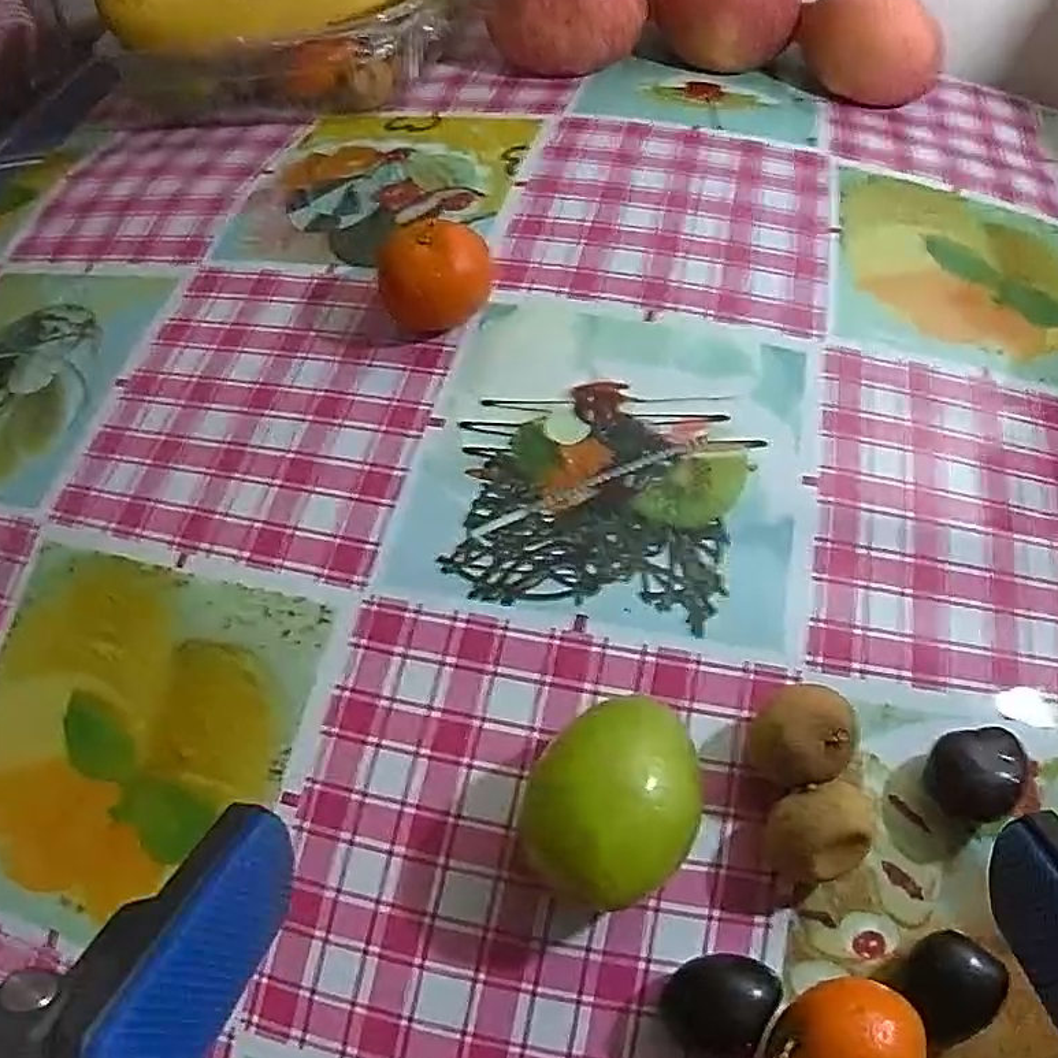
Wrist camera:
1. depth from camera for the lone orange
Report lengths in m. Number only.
0.255
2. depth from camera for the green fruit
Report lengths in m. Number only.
0.169
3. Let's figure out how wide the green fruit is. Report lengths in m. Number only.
0.046
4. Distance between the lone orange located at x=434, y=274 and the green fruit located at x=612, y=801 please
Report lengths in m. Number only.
0.177
